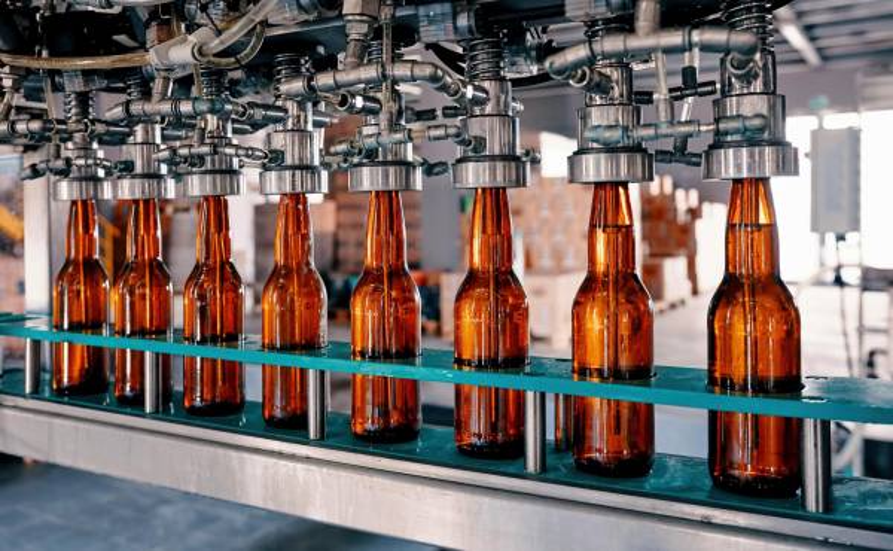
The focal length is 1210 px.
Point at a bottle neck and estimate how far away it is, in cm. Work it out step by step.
Position in the image: (752, 230)
Opposite edges: (750, 179), (753, 276)
Size in the image = sqrt((753 - 750)**2 + (276 - 179)**2) = 97 px
Physical size ~ 6.7 cm
Depth = focal length * physical size / size in the image = 1210 * 6.7 / 97 = 83.6 cm
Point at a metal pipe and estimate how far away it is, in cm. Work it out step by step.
Position in the image: (651, 45)
Opposite edges: (546, 58), (756, 36)
Size in the image = sqrt((756 - 546)**2 + (58 - 36)**2) = 211 px
Physical size ~ 13.0 cm
Depth = focal length * physical size / size in the image = 1210 * 13.0 / 211 = 74.5 cm
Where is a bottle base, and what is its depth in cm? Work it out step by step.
Position in the image: (758, 484)
Opposite edges: (713, 481), (798, 489)
Size in the image = sqrt((798 - 713)**2 + (489 - 481)**2) = 85 px
Physical size ~ 5.7 cm
Depth = focal length * physical size / size in the image = 1210 * 5.7 / 85 = 81.1 cm
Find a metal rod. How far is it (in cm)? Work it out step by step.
Position in the image: (816, 465)
Opposite edges: (816, 419), (816, 511)
Size in the image = 511 - 419 = 92 px
Physical size ~ 5.9 cm
Depth = focal length * physical size / size in the image = 1210 * 5.9 / 92 = 77.6 cm
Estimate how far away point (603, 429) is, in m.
0.86
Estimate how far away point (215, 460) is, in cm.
99.5
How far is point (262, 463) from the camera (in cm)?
96.5
